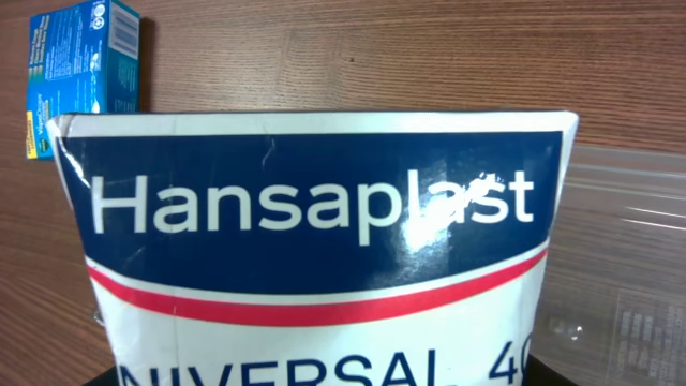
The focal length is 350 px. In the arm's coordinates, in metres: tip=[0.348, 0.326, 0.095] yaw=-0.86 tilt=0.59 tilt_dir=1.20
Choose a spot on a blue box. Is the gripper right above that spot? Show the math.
Blue box: pixel (84, 35)
Going straight down, the gripper lands at: (339, 319)
Offset right in the image ≈ -0.215 m
Offset up in the image ≈ 0.156 m
Image right, in the arm's axes = (cos(yaw), sin(yaw)) = (cos(-0.86), sin(-0.86)) = (0.652, -0.758)
Image up, in the arm's axes = (-sin(yaw), cos(yaw)) = (0.758, 0.652)
Move = offset right × image right + offset up × image up = -0.215 × (0.652, -0.758) + 0.156 × (0.758, 0.652) = (-0.022, 0.265) m
Goal = tip + move = (0.348, 0.326) + (-0.022, 0.265) = (0.326, 0.591) m
Length of the move = √((-0.022)² + 0.265²) = 0.266 m
Lined up (within 0.02 m)? 0.266 ≥ 0.02, so no
